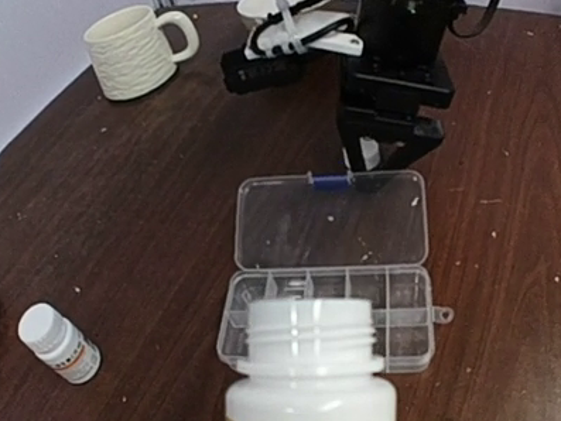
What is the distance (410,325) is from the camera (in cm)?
27.4

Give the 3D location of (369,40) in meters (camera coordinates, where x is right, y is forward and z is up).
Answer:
(0.053, 0.270, 0.102)

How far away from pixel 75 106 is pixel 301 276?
0.43m

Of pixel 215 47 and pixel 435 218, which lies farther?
pixel 215 47

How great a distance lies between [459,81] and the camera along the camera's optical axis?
438 mm

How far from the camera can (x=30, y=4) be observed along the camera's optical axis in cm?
58.2

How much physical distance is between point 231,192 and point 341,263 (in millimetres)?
124

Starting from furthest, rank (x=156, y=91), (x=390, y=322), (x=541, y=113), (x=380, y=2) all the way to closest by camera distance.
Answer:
(x=156, y=91)
(x=541, y=113)
(x=390, y=322)
(x=380, y=2)

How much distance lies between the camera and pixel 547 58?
438 millimetres

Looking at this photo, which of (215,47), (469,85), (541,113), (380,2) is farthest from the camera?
(215,47)

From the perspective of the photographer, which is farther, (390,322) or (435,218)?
(435,218)

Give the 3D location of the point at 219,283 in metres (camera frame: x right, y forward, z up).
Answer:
(-0.043, 0.332, -0.051)

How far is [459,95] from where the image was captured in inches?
16.59

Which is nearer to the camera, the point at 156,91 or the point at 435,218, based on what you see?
the point at 435,218

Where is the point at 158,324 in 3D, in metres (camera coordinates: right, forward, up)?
(-0.085, 0.318, -0.079)

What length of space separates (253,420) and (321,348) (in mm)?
17

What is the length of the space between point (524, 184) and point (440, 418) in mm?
194

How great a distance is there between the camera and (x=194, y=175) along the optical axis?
420mm

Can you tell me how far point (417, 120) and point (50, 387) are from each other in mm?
310

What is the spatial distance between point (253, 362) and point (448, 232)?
265 mm

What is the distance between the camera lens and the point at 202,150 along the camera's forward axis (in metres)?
0.44

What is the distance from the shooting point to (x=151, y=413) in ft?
0.90

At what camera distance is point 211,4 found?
71.5 centimetres
